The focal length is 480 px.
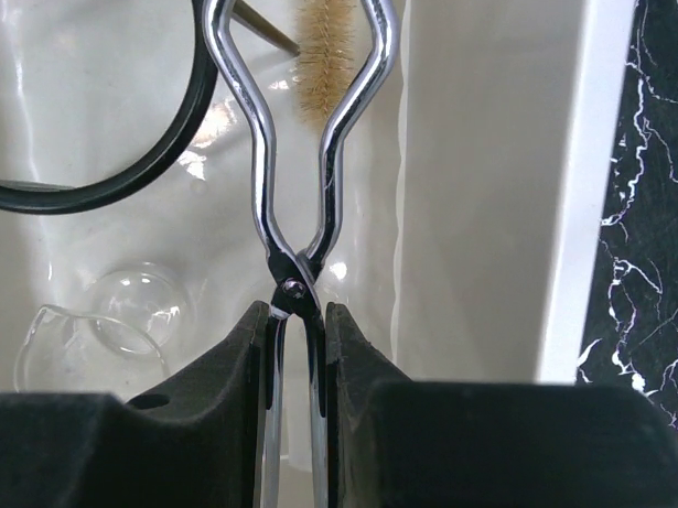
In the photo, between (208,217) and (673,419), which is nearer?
(208,217)

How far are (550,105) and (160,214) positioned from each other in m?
0.186

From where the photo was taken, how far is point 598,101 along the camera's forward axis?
3.91 inches

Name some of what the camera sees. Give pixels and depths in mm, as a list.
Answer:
- small brush (325,43): 215 mm

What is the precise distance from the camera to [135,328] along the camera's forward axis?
0.247 m

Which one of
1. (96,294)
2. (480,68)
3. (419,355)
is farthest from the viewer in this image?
(96,294)

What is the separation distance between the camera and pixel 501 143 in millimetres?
127

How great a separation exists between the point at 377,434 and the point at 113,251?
0.233 meters

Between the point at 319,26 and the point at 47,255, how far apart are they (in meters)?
0.170

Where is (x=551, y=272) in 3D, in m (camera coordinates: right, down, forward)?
(0.048, 0.004, 0.109)

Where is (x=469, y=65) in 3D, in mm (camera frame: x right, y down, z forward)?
(39, -56, 144)

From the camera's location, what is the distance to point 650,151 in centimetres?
26.4

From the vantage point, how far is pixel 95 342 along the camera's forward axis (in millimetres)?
247

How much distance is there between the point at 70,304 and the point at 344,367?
203mm

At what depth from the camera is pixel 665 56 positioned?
0.250m

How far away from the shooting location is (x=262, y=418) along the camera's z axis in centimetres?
10.1

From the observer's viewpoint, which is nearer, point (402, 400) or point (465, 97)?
point (402, 400)

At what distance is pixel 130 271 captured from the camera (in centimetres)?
23.9
